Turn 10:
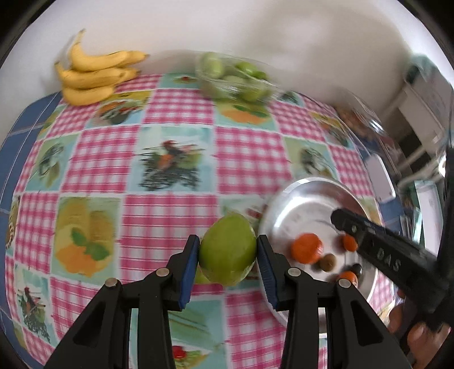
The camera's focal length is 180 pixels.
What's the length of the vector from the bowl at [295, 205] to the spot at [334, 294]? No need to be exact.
~186 millimetres

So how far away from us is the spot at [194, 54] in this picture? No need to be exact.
~303 millimetres

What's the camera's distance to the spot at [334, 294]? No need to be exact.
~59 millimetres

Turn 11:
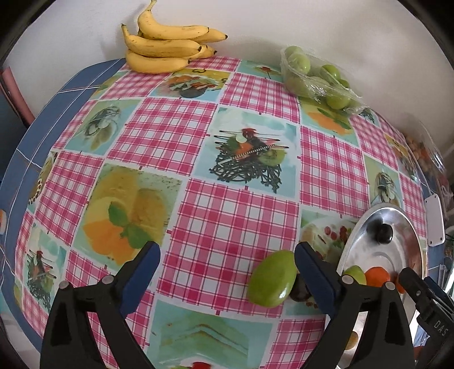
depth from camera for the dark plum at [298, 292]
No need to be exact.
~127 millimetres

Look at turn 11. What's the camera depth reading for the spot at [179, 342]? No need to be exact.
~116 millimetres

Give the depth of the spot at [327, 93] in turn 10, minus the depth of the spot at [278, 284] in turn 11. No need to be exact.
276 millimetres

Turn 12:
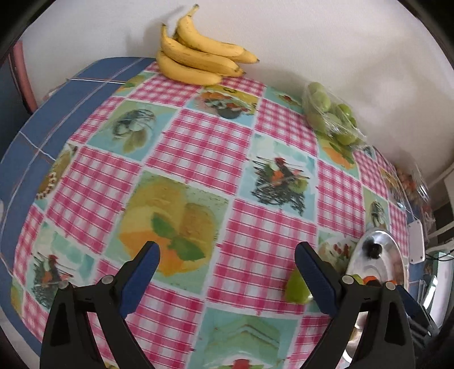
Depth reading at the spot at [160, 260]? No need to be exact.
~162 millimetres

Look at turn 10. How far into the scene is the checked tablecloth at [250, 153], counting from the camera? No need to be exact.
~262 millimetres

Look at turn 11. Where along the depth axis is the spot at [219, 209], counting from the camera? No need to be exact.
~171 millimetres

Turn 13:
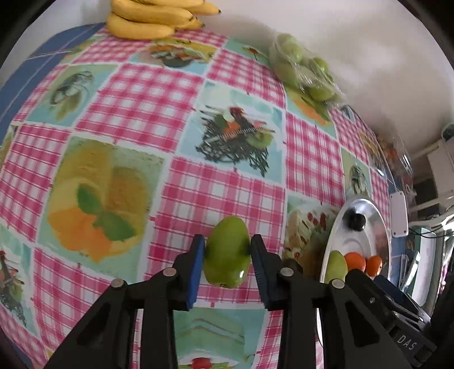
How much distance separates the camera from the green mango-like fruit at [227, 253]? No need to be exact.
~110 millimetres

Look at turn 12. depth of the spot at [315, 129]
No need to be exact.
~301 millimetres

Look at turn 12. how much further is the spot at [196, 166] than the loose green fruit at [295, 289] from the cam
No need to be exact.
~69 millimetres

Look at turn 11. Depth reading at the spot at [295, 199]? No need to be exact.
~180 millimetres

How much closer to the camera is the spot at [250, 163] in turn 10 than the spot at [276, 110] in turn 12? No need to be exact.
59 millimetres

